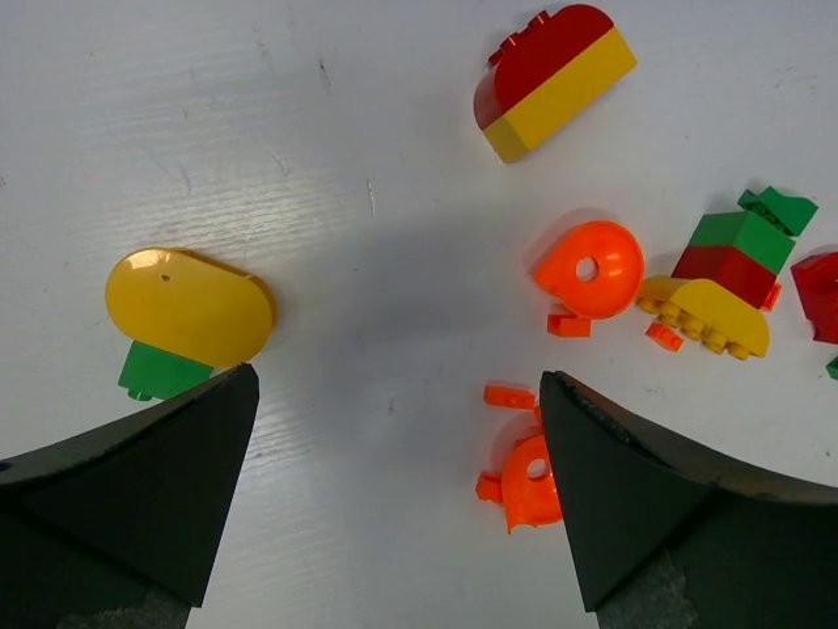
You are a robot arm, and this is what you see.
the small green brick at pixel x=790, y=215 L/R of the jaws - Right
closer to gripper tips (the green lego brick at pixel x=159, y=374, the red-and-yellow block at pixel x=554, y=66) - The green lego brick
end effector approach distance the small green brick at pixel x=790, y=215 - 13.2 centimeters
